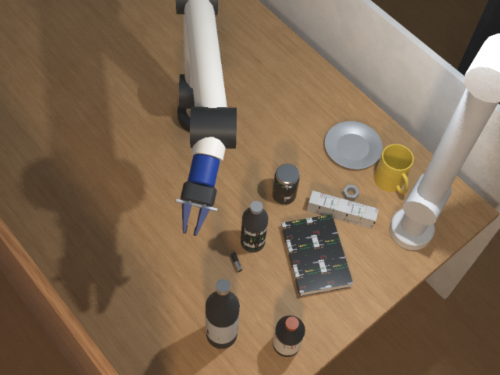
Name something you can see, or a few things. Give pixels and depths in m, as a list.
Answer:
- mug (391, 176): 1.872 m
- plate (353, 144): 2.011 m

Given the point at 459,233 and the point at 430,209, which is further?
the point at 459,233

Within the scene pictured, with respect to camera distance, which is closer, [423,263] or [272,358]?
[272,358]

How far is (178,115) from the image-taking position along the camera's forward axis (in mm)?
2002

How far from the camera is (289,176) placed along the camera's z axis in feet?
5.958

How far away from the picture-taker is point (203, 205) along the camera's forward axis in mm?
1545

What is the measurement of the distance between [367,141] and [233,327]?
0.721 metres

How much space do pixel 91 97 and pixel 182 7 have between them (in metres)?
0.488

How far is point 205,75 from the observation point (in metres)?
1.602

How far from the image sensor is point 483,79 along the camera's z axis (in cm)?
128.2

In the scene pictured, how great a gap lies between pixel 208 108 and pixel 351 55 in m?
0.763

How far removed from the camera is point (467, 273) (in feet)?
8.552

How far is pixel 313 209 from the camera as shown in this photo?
1881 mm

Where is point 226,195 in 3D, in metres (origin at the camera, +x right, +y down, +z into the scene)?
(-0.065, 0.022, 1.912)

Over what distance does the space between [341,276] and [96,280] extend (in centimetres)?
61.9

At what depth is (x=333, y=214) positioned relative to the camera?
6.138 feet

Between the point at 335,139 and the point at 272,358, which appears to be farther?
the point at 335,139

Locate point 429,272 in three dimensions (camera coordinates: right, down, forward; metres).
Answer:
(0.465, 0.220, 1.821)
